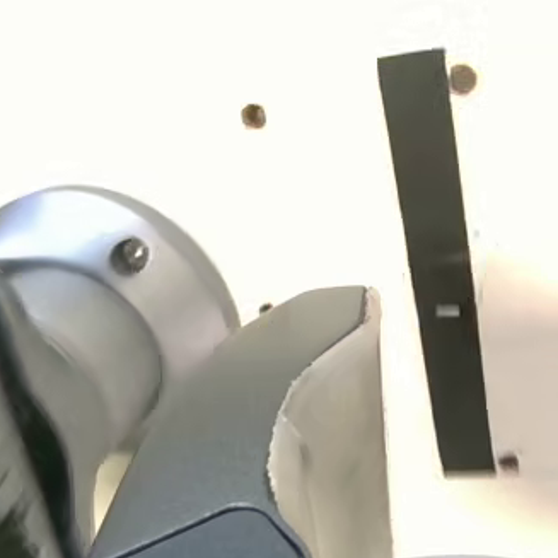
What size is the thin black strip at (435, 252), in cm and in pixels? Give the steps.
Physical size: about 14.7 cm
Opposite edges: (410, 54), (464, 471)
Size in pixels = sqrt((464 - 410)^2 + (471 - 54)^2) = 420 px
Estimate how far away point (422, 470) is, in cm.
25.8
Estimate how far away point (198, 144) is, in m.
0.213
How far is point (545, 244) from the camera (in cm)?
20.9
